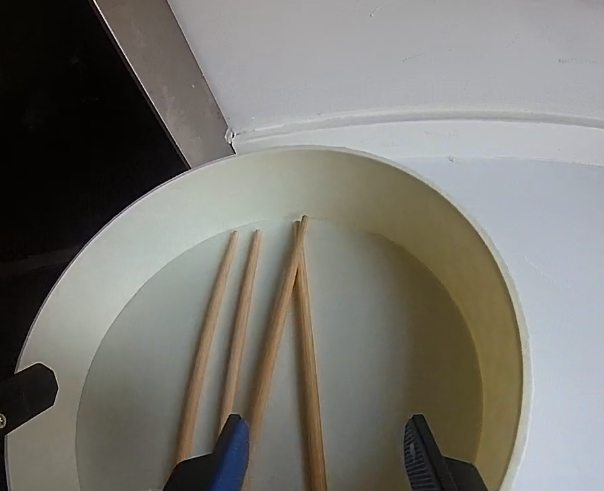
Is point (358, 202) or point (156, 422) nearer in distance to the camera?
point (156, 422)

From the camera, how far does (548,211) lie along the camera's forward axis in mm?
267

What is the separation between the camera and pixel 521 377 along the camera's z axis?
0.124 meters

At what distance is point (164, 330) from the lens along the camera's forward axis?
0.256 metres

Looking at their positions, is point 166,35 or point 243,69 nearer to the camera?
point 166,35

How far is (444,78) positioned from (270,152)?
0.501 feet

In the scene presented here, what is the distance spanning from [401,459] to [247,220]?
192 millimetres

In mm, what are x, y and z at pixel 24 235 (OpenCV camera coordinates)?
(-318, -29, 390)

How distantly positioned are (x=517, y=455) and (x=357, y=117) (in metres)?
0.288

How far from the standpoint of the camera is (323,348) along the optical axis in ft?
0.708

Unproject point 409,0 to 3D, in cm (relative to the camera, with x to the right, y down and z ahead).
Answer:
(7.1, -18.0, 24.5)

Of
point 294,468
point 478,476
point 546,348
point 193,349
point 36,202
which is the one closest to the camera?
point 478,476

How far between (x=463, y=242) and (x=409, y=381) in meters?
0.074

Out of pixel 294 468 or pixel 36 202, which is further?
pixel 36 202

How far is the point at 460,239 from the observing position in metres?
0.187

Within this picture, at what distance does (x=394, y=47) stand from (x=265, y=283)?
20.0cm

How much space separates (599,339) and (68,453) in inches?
13.69

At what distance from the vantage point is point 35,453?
0.183 meters

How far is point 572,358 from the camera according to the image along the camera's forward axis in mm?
193

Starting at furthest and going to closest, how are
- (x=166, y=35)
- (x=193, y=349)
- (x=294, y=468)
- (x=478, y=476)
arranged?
(x=166, y=35), (x=193, y=349), (x=294, y=468), (x=478, y=476)

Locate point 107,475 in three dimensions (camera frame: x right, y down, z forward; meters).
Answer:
(-0.122, 0.132, 0.196)

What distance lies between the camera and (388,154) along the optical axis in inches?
13.48

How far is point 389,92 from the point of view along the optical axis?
30.9 centimetres
